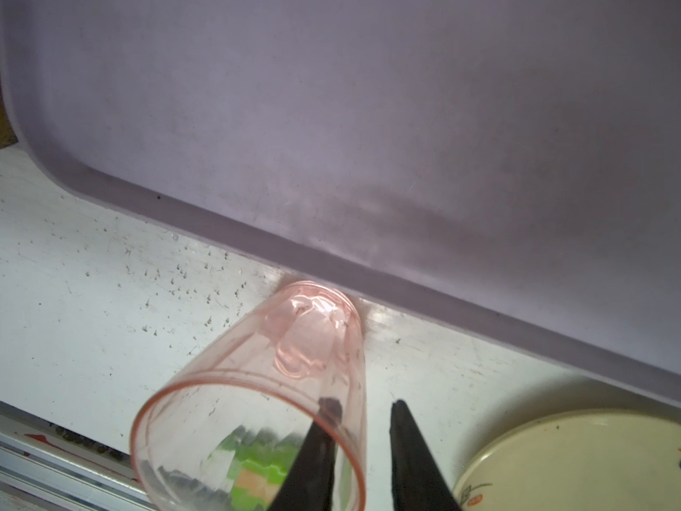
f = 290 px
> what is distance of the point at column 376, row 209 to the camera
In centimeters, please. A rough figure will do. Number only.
13
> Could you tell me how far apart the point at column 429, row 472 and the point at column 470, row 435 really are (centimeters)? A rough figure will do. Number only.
13
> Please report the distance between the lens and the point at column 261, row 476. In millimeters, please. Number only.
119
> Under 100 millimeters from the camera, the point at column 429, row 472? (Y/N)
Y
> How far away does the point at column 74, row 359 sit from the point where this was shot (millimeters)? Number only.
203
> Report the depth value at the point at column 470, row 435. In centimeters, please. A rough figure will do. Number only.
17
